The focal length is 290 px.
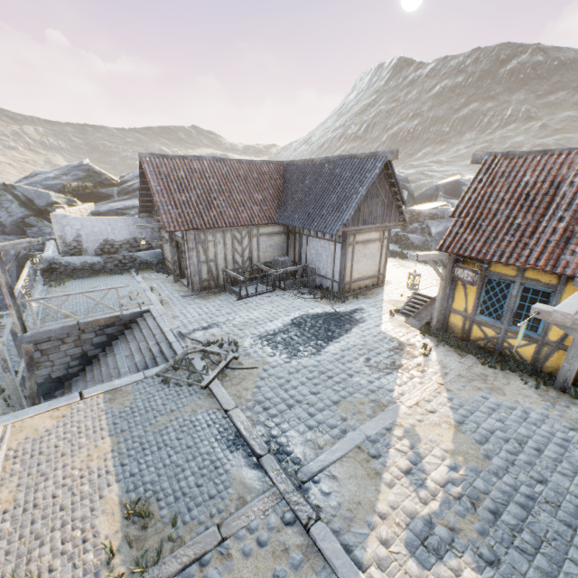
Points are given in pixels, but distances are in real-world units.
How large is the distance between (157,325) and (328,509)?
28.0 ft

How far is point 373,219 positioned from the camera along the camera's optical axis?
1291cm

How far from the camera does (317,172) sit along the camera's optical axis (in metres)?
14.4

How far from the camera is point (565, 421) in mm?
6371

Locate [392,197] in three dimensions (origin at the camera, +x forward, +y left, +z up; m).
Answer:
(13.22, -4.73, 4.19)

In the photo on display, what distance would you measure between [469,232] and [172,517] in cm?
982

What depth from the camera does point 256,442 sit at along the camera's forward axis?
224 inches

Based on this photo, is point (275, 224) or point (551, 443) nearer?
point (551, 443)

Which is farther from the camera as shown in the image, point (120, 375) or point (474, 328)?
point (120, 375)

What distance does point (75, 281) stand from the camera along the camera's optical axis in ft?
48.8

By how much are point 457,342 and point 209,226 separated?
1048cm

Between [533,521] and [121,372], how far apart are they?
34.9ft

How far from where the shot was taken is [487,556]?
4.04 metres

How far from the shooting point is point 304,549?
4094 millimetres

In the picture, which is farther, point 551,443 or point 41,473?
point 551,443

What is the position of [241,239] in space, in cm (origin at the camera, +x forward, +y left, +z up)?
(1391, 228, 237)

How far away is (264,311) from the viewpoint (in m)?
11.7

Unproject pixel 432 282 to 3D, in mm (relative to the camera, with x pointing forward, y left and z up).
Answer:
(15312, -7584, 359)

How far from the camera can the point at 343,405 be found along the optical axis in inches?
265

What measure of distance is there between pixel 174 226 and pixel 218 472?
962cm

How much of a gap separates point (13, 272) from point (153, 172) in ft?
47.1

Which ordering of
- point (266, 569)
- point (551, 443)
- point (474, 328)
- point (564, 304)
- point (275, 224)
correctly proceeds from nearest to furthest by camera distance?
point (266, 569), point (564, 304), point (551, 443), point (474, 328), point (275, 224)

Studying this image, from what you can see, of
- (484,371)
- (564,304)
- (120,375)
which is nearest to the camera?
(564,304)
